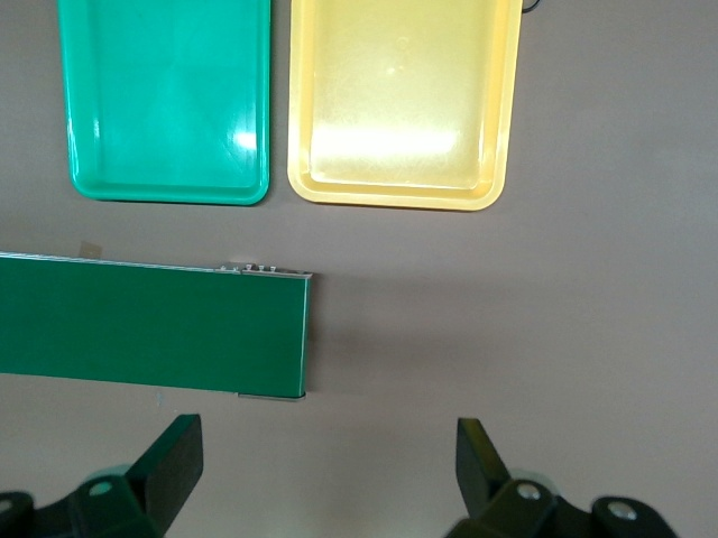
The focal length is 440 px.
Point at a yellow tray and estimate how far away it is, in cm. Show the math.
Location: (402, 83)
Edge pixels: (289, 100), (510, 105)
Span in pixels = √((510 − 289)² + (105 − 100)²) = 221 px
Actual span ≈ 26.4 cm
Depth = focal length × actual span ÷ span in pixels = 440 × 26.4 ÷ 221 = 52.6 cm
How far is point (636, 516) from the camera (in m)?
0.092
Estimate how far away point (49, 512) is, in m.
0.104
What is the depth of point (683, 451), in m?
0.593
